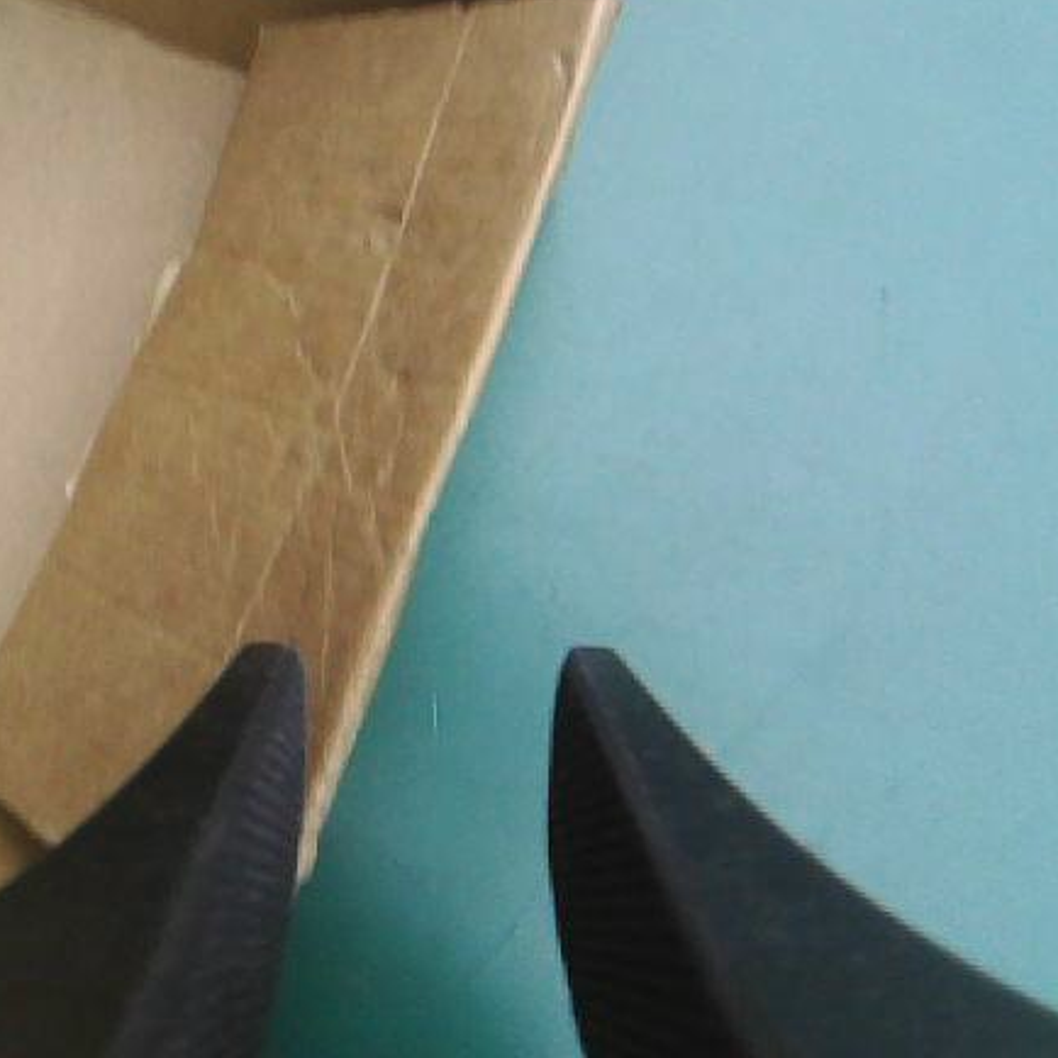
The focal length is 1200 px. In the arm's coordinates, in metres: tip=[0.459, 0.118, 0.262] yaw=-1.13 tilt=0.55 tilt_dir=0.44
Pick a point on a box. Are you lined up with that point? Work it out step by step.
Box: at (88, 227)
Spot straight below the gripper: (410, 684)
Gap right in the picture ≈ -0.086 m
Gap up in the picture ≈ 0.113 m
Picture right, in the arm's axes = (cos(yaw), sin(yaw)) = (cos(-1.13), sin(-1.13)) = (0.427, -0.904)
Picture up, in the arm's axes = (-sin(yaw), cos(yaw)) = (0.904, 0.427)
Move = gap right * picture right + gap up * picture up = -0.086 * (0.427, -0.904) + 0.113 * (0.904, 0.427) = (0.065, 0.126) m
Target = tip + move = (0.459, 0.118) + (0.065, 0.126) = (0.524, 0.244) m
Distance to move = sqrt(0.065^2 + 0.126^2) = 0.142 m
Lined up (within 0.02 m)? 0.142 >= 0.02, so no
